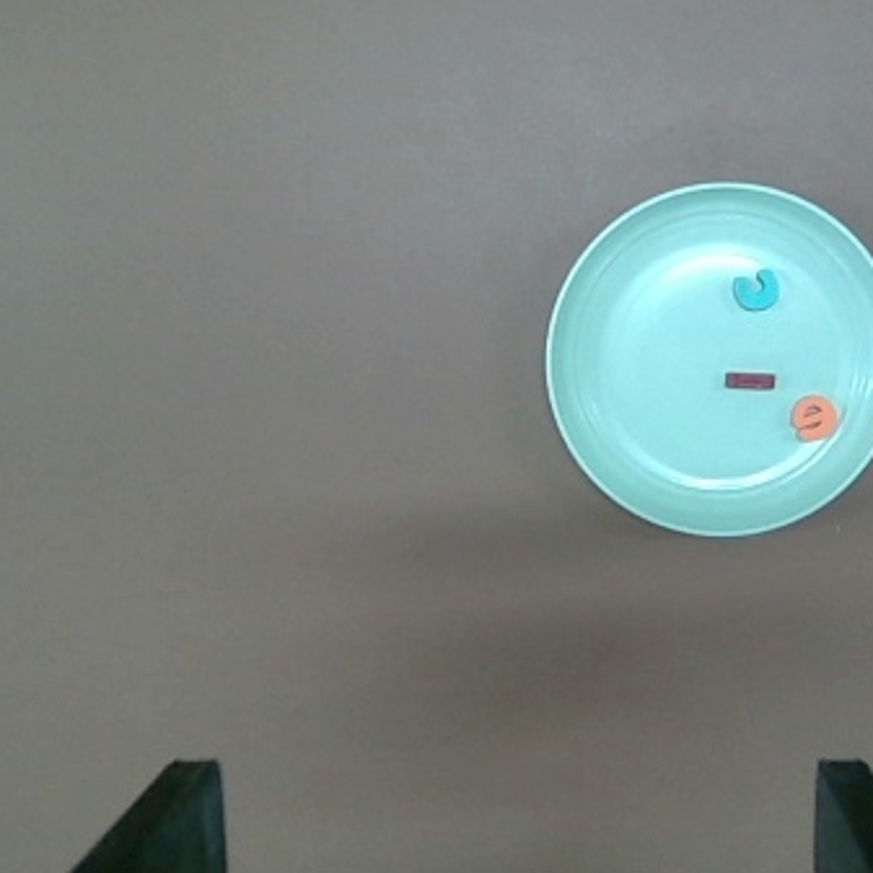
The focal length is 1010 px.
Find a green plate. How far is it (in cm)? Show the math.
Location: (667, 312)
Endpoints: (599, 485), (850, 234)
Size in the image = √((850 - 599)² + (485 - 234)²) = 355 px
True size ≈ 19.6 cm
Depth = focal length · true size / size in the image = 1010 · 19.6 / 355 = 55.8 cm
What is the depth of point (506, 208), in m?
0.576
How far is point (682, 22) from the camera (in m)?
0.560
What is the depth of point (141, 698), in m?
0.620
